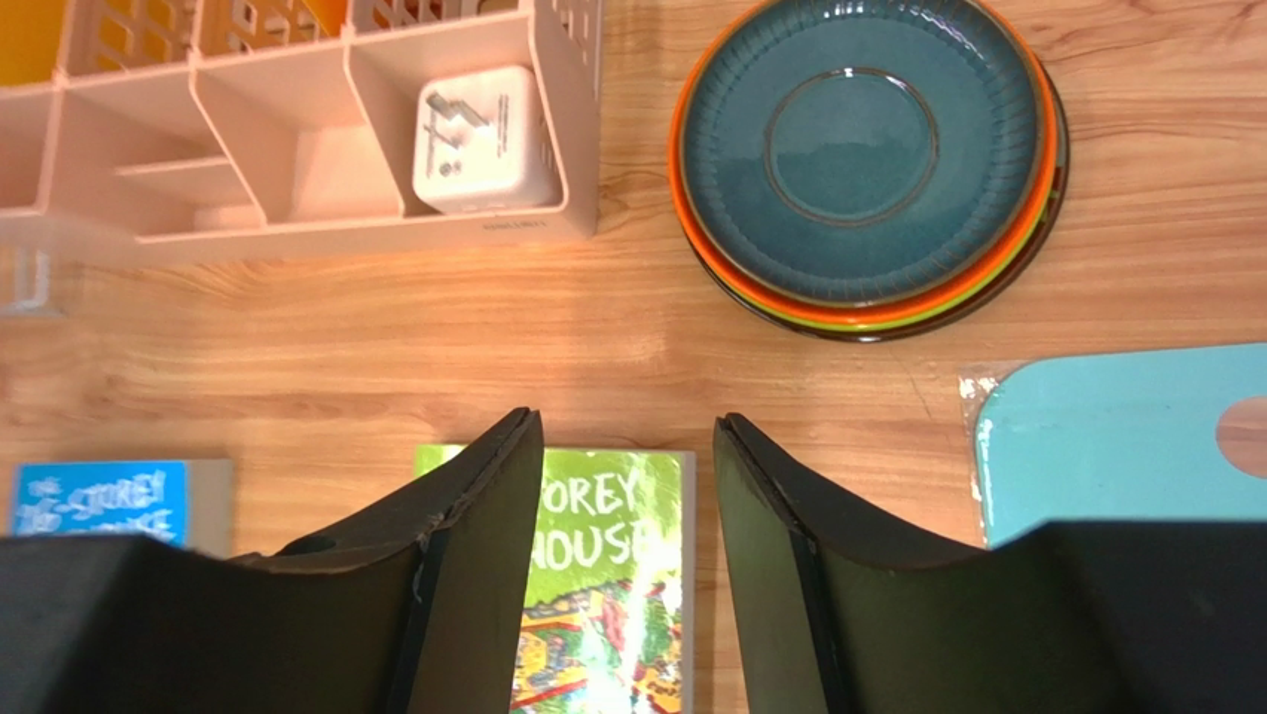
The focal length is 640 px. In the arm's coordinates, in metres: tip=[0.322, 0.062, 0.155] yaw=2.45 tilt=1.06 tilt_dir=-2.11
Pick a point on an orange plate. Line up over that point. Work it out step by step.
Orange plate: pixel (882, 313)
Going straight down, the gripper lands at: (707, 441)
Offset right in the picture ≈ 0.073 m
Offset up in the picture ≈ 0.048 m
Picture right, in the arm's axes = (cos(yaw), sin(yaw)) = (cos(2.45), sin(2.45)) = (-0.770, 0.638)
Picture up, in the arm's axes = (-sin(yaw), cos(yaw)) = (-0.638, -0.770)
Move = offset right × picture right + offset up × picture up = 0.073 × (-0.770, 0.638) + 0.048 × (-0.638, -0.770) = (-0.087, 0.010) m
Goal = tip + move = (0.322, 0.062) + (-0.087, 0.010) = (0.235, 0.072) m
Length of the move = √((-0.087)² + 0.010²) = 0.088 m
Lined up before moving (within 0.02 m)? 0.088 ≥ 0.02, so no
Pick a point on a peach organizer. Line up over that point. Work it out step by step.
Peach organizer: pixel (274, 162)
Going straight down, the gripper lands at: (707, 441)
Offset right in the picture ≈ -0.212 m
Offset up in the picture ≈ 0.140 m
Picture right, in the arm's axes = (cos(yaw), sin(yaw)) = (cos(2.45), sin(2.45)) = (-0.770, 0.638)
Picture up, in the arm's axes = (-sin(yaw), cos(yaw)) = (-0.638, -0.770)
Move = offset right × picture right + offset up × picture up = -0.212 × (-0.770, 0.638) + 0.140 × (-0.638, -0.770) = (0.074, -0.243) m
Goal = tip + move = (0.322, 0.062) + (0.074, -0.243) = (0.396, -0.181) m
Length of the move = √(0.074² + (-0.243)²) = 0.254 m
Lined up before moving (within 0.02 m)? 0.254 ≥ 0.02, so no
